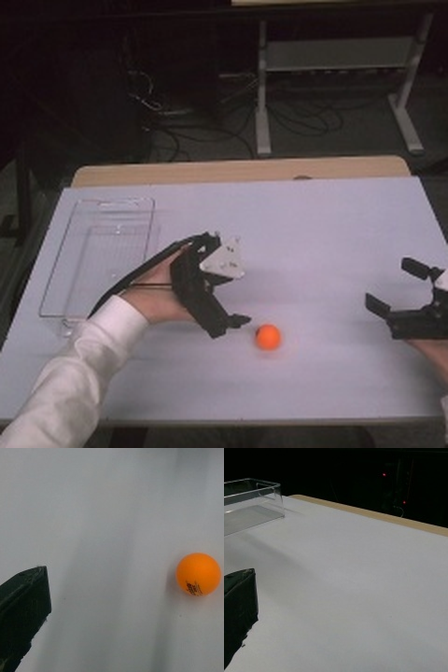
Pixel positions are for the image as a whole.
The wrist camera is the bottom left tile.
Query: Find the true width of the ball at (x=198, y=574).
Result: roughly 3.9 centimetres
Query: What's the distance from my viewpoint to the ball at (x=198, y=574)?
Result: It's roughly 17.4 centimetres from the lens.
